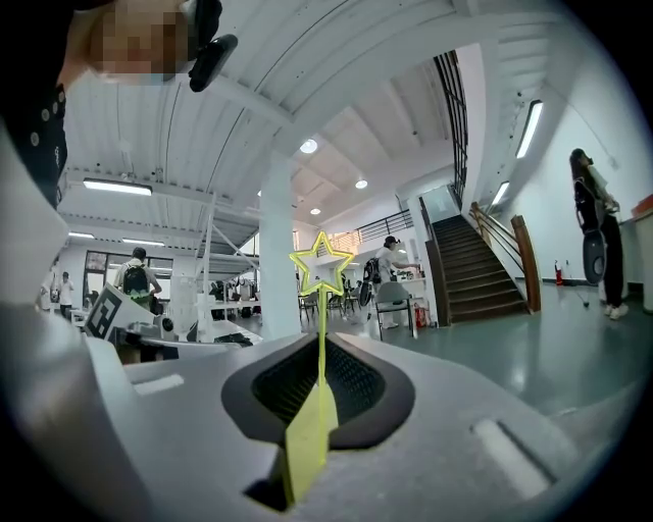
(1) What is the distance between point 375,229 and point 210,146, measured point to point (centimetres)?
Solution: 661.9 centimetres.
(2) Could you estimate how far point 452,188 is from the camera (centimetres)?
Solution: 457.9 centimetres.
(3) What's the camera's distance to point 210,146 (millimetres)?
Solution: 1384 millimetres.
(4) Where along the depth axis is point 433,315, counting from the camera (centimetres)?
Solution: 187.0 centimetres.
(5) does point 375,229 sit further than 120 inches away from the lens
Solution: Yes.
